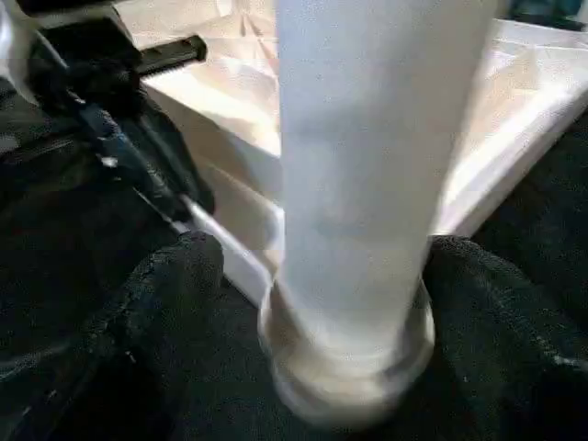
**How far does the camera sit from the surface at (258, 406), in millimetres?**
Roughly 145 millimetres

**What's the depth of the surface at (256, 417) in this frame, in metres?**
Roughly 0.142 metres

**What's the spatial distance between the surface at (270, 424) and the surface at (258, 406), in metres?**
Roughly 0.008 metres

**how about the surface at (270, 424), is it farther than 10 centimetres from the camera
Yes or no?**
Yes

